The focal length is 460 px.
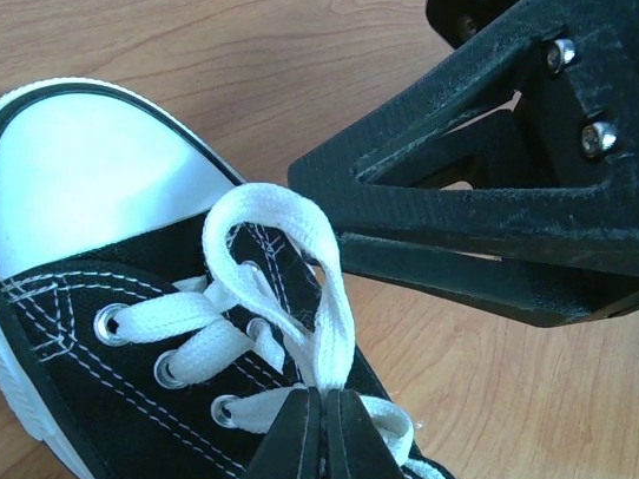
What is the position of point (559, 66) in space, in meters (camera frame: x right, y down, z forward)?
(0.051, -0.036, 0.097)

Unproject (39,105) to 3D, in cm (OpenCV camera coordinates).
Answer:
(-7.1, -3.4, 11.6)

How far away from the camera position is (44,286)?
0.101 m

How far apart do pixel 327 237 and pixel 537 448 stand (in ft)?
0.595

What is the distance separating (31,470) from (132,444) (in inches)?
1.43

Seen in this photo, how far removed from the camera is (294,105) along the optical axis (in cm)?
22.3

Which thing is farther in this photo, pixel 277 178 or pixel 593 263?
pixel 277 178

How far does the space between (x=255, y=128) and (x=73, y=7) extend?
8.3 cm

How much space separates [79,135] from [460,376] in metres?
0.176

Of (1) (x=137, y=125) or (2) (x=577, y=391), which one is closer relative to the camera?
(1) (x=137, y=125)

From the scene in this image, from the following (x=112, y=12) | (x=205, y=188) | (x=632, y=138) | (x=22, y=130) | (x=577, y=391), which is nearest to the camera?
(x=632, y=138)

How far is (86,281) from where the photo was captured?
103 mm

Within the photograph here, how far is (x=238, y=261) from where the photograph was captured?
131 mm

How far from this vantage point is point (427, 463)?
0.114 meters

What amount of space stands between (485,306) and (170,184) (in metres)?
0.093

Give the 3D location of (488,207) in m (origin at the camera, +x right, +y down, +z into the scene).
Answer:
(0.034, -0.007, 0.093)

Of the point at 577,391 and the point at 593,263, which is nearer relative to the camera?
the point at 593,263

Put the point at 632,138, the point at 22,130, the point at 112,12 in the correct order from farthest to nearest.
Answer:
the point at 112,12
the point at 22,130
the point at 632,138

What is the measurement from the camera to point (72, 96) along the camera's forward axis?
122 mm

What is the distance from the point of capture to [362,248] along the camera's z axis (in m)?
0.113

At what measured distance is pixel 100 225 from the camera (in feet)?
0.363

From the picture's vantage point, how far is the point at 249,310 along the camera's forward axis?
126 millimetres

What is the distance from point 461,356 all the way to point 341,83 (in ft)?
0.502
